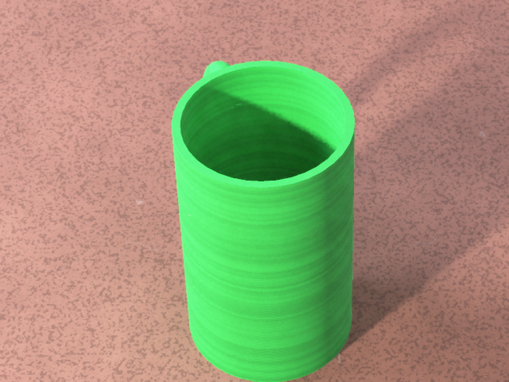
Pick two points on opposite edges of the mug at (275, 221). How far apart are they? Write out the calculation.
Physical span ≈ 6.3 cm
Edges: (180, 221), (352, 221)
Span in pixels = 352 - 180 = 172 px
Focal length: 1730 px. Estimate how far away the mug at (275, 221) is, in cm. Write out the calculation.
Depth = focal length · physical span / span in pixels = 1730 · 6.3 / 172 = 63.4 cm
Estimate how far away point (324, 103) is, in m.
0.637
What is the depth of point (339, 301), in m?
0.660
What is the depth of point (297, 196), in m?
0.601
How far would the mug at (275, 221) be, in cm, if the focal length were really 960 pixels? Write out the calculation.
Depth = focal length · physical span / span in pixels = 960 · 6.3 / 172 = 35.2 cm
